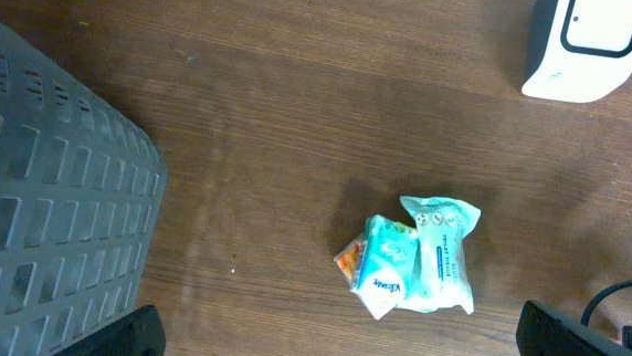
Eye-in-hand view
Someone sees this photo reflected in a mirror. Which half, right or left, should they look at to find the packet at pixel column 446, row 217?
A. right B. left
B
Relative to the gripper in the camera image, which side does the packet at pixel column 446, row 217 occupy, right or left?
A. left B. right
B
